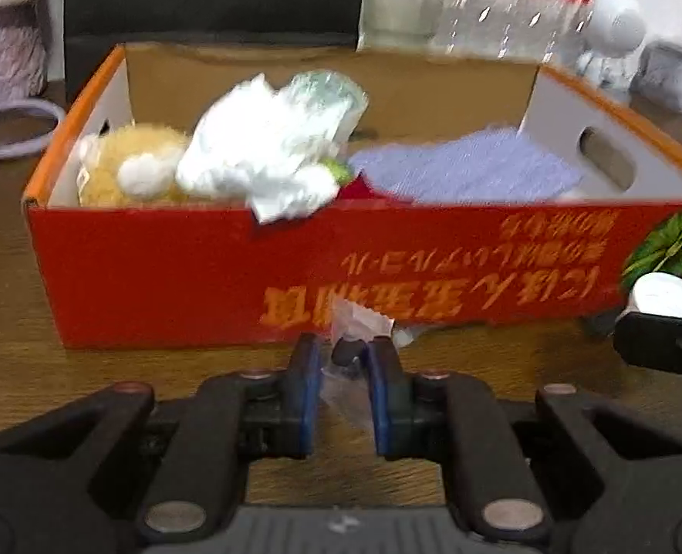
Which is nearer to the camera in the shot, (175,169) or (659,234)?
(175,169)

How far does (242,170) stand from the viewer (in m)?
0.20

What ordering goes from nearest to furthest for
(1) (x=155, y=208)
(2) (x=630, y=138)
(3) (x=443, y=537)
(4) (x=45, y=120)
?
(3) (x=443, y=537) → (1) (x=155, y=208) → (2) (x=630, y=138) → (4) (x=45, y=120)

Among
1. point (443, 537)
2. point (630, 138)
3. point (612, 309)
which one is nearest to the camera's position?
point (443, 537)

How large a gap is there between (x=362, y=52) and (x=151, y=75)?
149mm

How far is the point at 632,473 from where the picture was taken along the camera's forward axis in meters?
0.07

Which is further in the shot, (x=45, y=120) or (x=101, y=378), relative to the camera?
(x=45, y=120)

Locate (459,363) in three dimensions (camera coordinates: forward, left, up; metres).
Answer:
(0.240, -0.050, -0.037)

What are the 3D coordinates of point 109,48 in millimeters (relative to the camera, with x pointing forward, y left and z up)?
(413, 188, 180)

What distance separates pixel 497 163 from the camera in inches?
11.21

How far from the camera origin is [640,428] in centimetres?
8.0

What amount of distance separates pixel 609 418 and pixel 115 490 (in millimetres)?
76

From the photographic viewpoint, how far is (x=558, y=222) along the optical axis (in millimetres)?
224

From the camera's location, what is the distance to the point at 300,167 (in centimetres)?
19.5

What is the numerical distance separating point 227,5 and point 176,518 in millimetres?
443

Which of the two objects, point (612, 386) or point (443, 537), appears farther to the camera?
point (612, 386)

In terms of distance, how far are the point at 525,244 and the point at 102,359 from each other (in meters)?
0.18

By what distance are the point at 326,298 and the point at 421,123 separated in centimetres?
24.7

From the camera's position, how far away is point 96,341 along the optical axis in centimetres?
21.9

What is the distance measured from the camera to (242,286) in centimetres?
21.3

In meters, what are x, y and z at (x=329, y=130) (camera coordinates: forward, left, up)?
(0.211, 0.004, 0.055)

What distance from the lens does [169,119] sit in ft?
1.27

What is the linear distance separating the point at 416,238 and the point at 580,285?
0.09m
